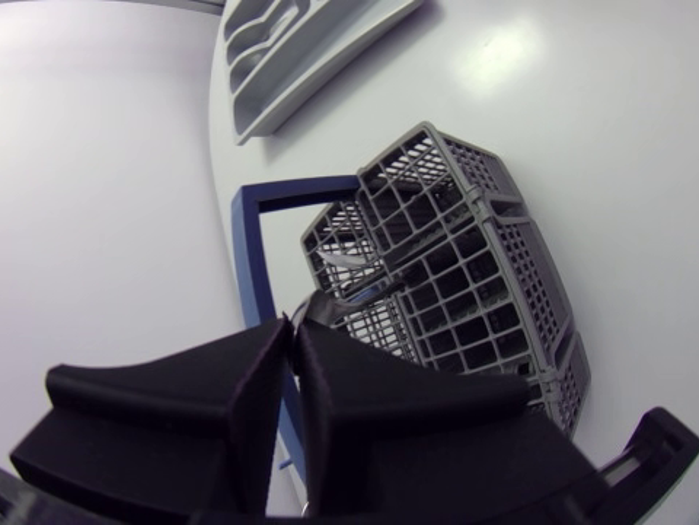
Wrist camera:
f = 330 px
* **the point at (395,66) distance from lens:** 31.1 cm.
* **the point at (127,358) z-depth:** 48.5 cm.
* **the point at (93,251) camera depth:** 49.4 cm.
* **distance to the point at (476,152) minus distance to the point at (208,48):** -61.5 cm.
